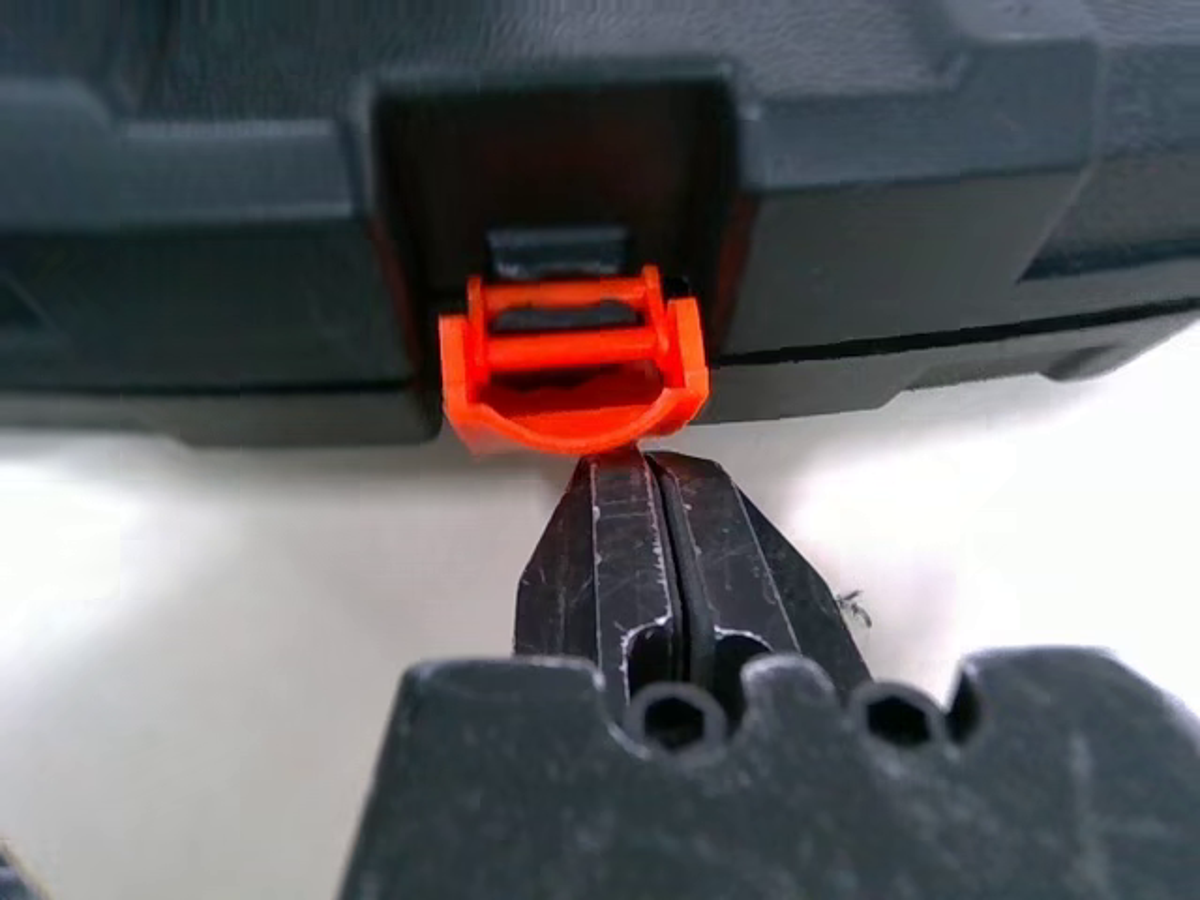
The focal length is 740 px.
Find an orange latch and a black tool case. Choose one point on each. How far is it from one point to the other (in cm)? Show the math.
Orange latch: pixel (548, 374), depth ≈ 7.9 cm
Black tool case: pixel (902, 195), depth ≈ 6.5 cm
Offset across the image ≈ 3.5 cm
Depth offset = 7.9 - 6.5 = 1.4 cm
Distance = √(offset across the image² + depth offset²) = √(3.5² + 1.4²) = 3.8 cm
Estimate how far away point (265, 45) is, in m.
0.065
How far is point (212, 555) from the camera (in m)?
0.103
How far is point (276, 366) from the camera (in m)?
0.078
